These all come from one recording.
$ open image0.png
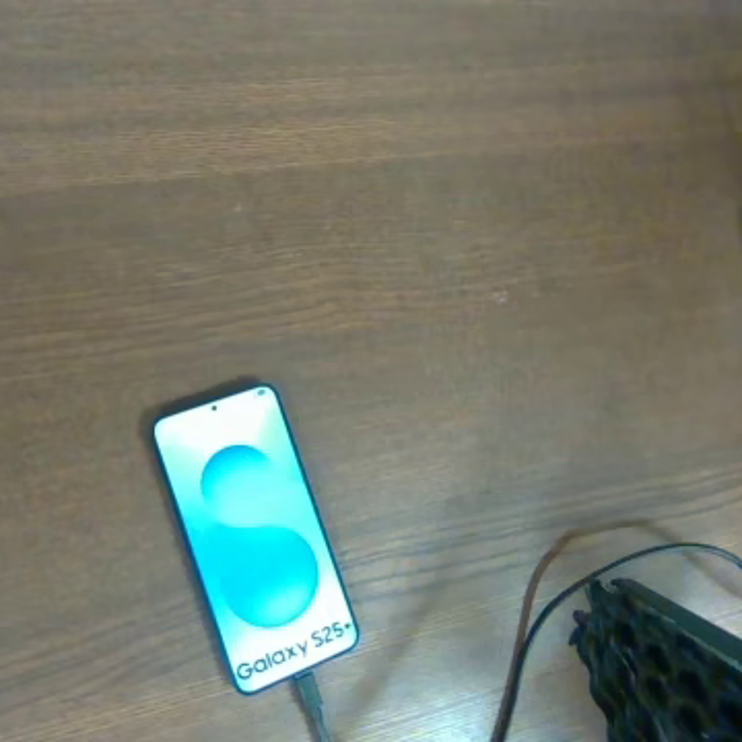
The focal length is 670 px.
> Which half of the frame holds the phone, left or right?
left
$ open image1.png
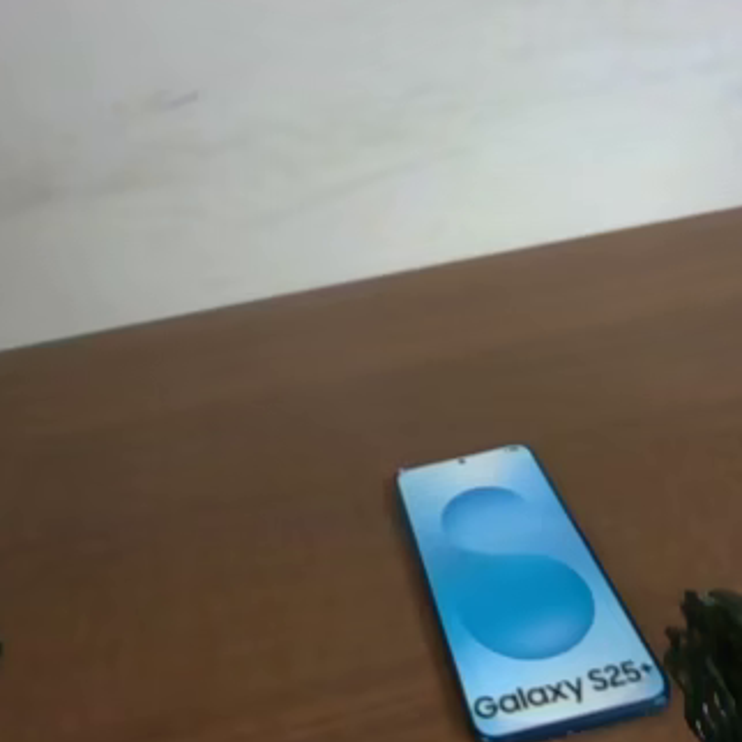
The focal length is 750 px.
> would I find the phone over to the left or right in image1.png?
right
